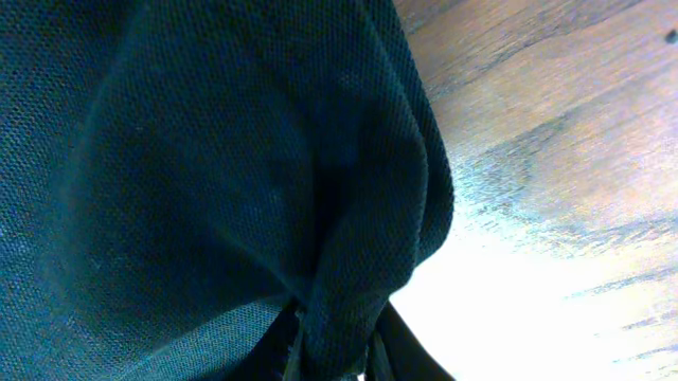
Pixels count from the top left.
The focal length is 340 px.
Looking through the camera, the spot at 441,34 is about 0.065 m away.
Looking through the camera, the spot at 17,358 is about 0.095 m away.
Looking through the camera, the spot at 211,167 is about 0.074 m away.
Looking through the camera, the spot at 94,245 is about 0.080 m away.
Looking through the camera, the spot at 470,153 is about 0.076 m away.
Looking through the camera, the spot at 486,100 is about 0.071 m away.
